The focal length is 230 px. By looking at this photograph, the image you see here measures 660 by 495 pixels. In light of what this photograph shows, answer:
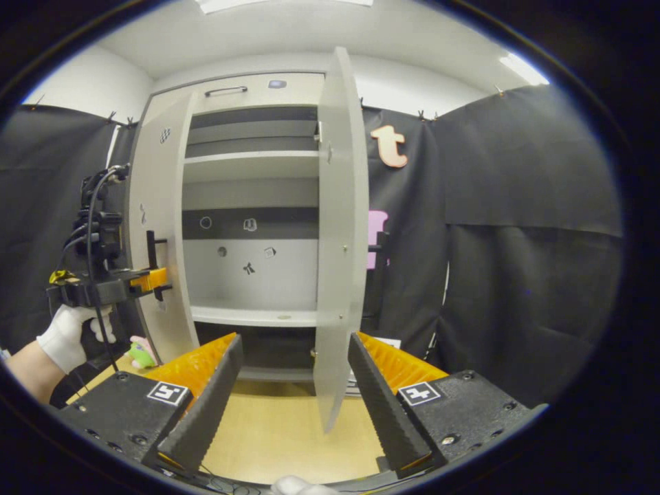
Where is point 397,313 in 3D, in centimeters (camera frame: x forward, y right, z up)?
(104.4, 34.3, -35.1)

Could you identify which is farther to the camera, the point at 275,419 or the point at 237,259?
the point at 237,259

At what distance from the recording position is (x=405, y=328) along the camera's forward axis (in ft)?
3.509

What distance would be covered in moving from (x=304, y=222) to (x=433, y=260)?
668 mm

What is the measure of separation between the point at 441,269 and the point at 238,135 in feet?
3.584

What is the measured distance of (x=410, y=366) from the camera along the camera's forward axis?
0.092 m

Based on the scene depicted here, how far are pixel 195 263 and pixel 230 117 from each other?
608mm

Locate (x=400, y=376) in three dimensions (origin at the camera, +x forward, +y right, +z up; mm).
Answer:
(86, 37, -66)

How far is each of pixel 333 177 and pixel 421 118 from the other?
3.414 ft

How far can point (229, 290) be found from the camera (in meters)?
0.806

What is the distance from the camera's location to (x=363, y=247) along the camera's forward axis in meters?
0.204

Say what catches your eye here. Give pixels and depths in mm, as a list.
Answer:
- cabinet [254, 275]: 822 mm

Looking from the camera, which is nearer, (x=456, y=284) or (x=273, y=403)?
(x=273, y=403)

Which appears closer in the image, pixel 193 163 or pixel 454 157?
pixel 193 163

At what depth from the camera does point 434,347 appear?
1.120 metres

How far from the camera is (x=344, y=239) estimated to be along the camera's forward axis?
247mm

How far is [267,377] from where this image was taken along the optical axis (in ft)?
2.093

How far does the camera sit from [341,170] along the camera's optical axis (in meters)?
0.247
